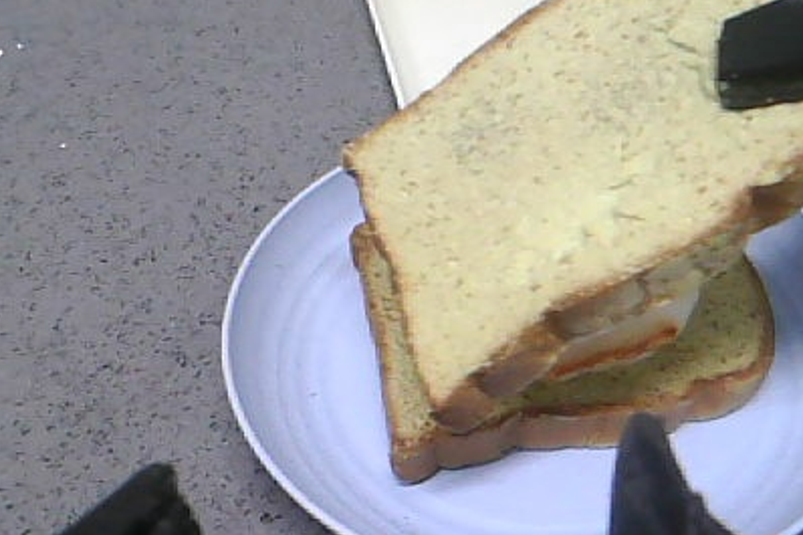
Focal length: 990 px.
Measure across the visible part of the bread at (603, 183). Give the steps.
True span ~ 11.4 cm
Endpoints: (516, 20), (679, 325)
Apparent span = sqrt((679 - 516)**2 + (325 - 20)**2) = 346 px
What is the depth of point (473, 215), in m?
0.308
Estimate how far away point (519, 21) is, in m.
0.326
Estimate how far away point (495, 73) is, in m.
0.322
